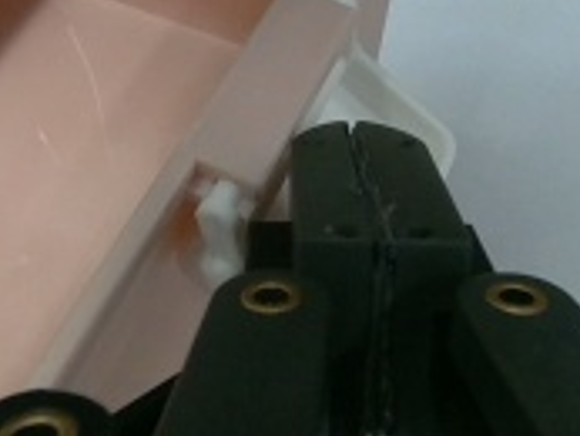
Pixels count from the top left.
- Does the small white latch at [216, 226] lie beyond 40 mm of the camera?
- Yes
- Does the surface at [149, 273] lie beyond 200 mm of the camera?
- No
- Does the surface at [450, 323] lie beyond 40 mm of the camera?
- Yes
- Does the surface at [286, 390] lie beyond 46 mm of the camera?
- Yes
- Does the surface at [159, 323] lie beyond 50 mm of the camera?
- Yes
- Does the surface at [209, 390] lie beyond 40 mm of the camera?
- Yes
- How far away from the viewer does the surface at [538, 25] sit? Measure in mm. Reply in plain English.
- 274 mm, roughly.
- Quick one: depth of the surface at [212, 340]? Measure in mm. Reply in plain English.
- It's about 69 mm away.
